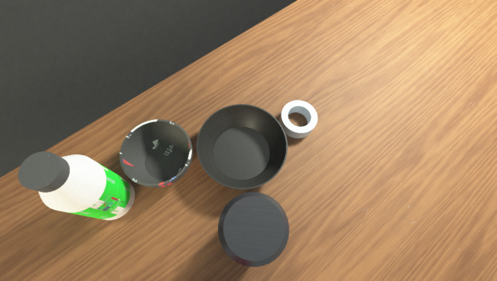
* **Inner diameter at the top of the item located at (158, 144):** 3.0 inches
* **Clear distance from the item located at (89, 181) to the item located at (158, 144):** 0.3 inches
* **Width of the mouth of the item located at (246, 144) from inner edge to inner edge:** 4.3 inches
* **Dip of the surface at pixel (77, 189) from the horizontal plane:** 64°
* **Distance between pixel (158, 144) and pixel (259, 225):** 8.3 inches
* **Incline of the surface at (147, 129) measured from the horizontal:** 80°
